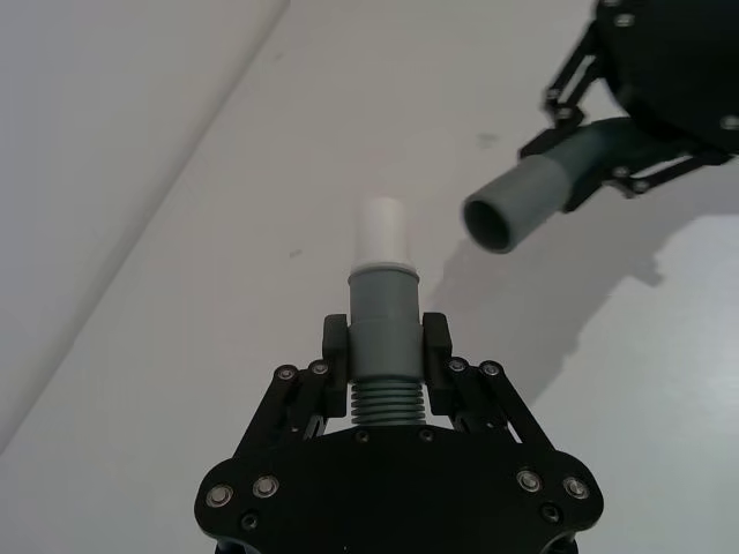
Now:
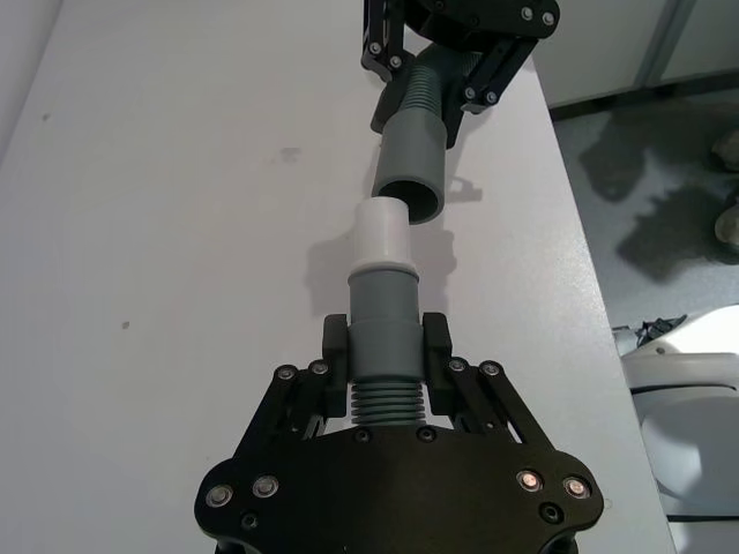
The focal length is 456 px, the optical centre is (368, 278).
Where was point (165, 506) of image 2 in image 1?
hidden
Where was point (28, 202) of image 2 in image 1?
[252, 133]
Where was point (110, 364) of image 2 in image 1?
[282, 287]
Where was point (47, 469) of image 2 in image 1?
[216, 356]
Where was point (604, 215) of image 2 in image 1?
out of view
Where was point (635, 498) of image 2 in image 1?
out of view
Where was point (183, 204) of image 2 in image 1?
[378, 165]
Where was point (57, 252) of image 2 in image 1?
[264, 180]
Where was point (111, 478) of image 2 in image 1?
[260, 382]
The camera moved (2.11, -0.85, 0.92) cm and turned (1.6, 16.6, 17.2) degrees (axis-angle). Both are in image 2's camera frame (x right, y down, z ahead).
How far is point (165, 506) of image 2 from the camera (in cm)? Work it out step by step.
Match in image 1: hidden, so can't triangulate
Estimated depth: about 26.2 cm
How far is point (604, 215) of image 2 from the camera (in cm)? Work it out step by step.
Match in image 1: out of view, so can't triangulate
Estimated depth: about 120.7 cm
